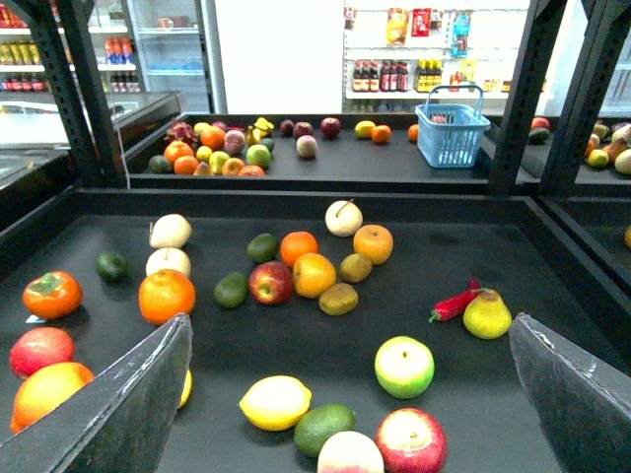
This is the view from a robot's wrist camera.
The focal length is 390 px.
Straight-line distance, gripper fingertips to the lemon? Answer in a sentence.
The gap between the jaw tips and the lemon is about 44.5 cm.

